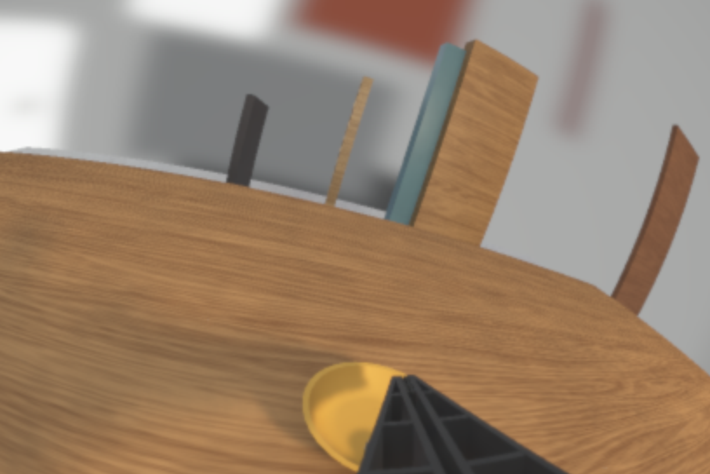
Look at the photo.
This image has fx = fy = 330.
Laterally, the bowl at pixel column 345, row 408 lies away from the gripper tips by 1.2 inches left.
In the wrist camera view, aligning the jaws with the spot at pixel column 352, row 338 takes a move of 1.1 inches left and 0.5 inches up.
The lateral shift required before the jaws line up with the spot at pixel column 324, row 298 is 2.0 inches left.
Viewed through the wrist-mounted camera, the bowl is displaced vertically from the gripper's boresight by 0.4 inches down.
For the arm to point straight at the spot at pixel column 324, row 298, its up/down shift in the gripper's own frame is 1.5 inches up.
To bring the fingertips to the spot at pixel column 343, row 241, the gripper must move 1.7 inches left, 4.1 inches up and 11.0 inches forward.
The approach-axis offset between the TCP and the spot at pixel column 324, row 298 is 4.5 inches.
